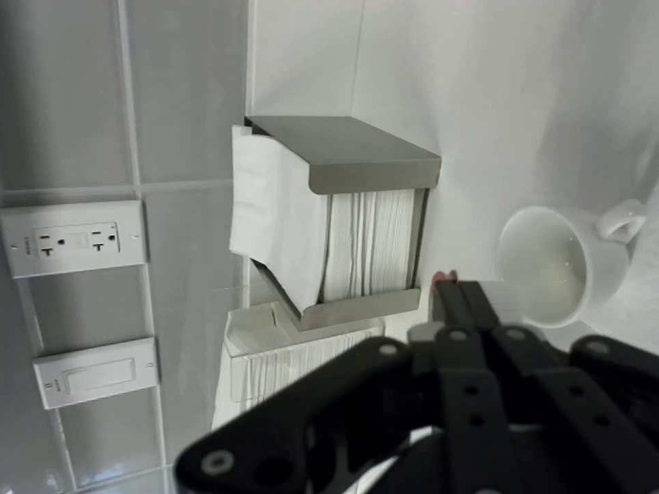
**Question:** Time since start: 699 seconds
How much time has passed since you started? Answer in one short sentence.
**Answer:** 699 seconds have passed since the start.

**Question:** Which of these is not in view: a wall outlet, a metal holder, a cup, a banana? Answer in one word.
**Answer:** Banana

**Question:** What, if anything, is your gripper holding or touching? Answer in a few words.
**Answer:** Possibly a small reddish object; it's unclear

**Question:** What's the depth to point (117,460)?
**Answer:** 634 millimetres

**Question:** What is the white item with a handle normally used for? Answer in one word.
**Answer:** Drinking

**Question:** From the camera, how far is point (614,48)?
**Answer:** 244 millimetres

